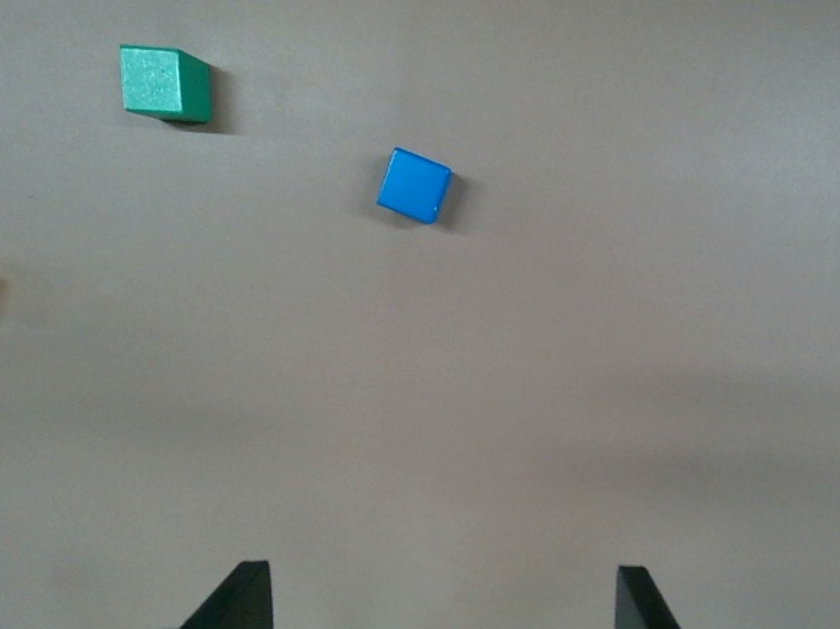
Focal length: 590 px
1. Edge to edge, how wide is the blue cube located at (416, 181)? No need to be exact. Tell me briefly.
To grasp the blue cube located at (416, 181), the gripper must open about 5 centimetres.
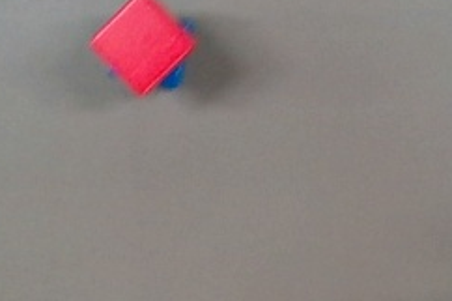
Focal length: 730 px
2. Edge to edge, how wide is the red block located at (142, 43)? No need to be exact. Tell me briefly.
To grasp the red block located at (142, 43), the gripper must open about 5 centimetres.
